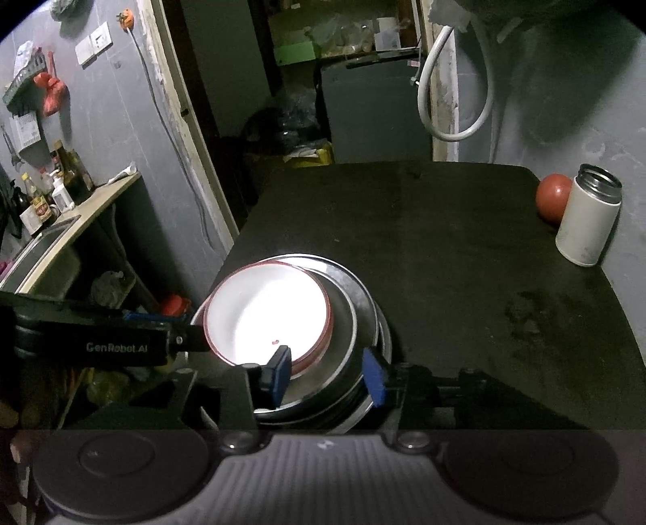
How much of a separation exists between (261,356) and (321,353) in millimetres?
38

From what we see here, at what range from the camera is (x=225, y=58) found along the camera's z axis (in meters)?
1.324

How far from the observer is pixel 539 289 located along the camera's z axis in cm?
25.5

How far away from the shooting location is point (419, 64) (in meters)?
0.733

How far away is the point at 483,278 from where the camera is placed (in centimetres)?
28.0

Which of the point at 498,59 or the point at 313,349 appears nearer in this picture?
the point at 313,349

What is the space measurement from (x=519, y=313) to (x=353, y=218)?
23.6 centimetres

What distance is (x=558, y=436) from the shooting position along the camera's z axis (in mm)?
46

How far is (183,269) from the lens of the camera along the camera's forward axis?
3.712ft

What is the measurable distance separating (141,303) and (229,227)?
1.713 feet

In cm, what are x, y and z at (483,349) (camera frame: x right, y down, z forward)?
(13.0, 5.7, 22.6)

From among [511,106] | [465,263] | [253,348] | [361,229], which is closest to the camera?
[253,348]

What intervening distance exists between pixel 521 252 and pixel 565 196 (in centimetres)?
10.0

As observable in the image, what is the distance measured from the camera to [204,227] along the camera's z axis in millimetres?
970

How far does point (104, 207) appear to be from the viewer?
2.303ft

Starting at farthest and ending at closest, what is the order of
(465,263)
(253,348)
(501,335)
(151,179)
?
(151,179), (465,263), (501,335), (253,348)

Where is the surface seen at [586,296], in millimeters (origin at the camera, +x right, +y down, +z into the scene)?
(275, 15, 234)

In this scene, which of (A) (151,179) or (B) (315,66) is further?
(B) (315,66)

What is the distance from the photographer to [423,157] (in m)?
1.023

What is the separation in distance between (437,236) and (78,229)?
882 mm

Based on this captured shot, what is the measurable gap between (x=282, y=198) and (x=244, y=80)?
1.553 metres

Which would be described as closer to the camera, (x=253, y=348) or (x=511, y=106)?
(x=253, y=348)

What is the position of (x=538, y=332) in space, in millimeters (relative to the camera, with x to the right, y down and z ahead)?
(190, 45, 223)
